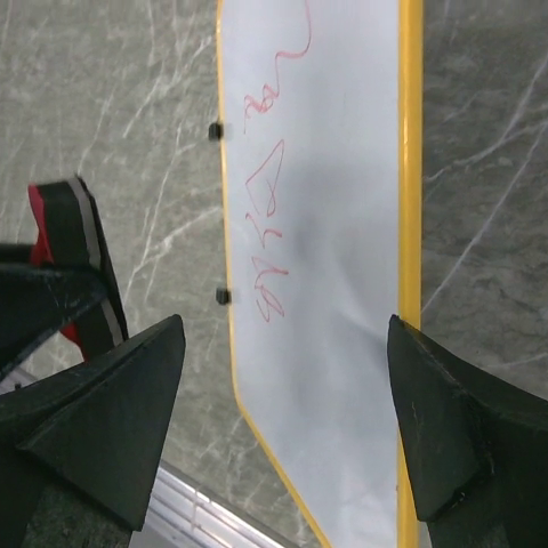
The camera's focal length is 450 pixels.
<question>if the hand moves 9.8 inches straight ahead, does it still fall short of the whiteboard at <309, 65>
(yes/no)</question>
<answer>No</answer>
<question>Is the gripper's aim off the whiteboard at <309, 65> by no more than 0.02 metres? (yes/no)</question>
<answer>No</answer>
